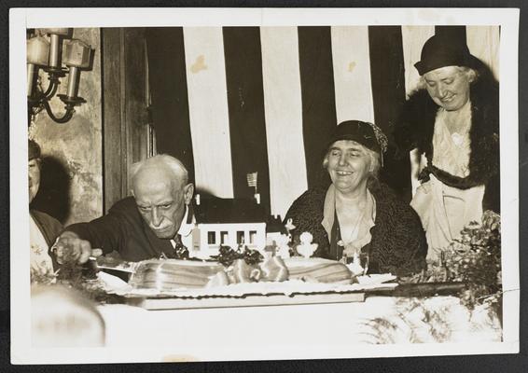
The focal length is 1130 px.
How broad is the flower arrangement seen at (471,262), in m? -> 0.35 m
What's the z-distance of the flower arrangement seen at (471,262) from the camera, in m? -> 4.40 m
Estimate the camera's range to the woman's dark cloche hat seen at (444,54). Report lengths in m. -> 4.37 m
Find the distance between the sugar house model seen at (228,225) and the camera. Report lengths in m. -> 4.34 m
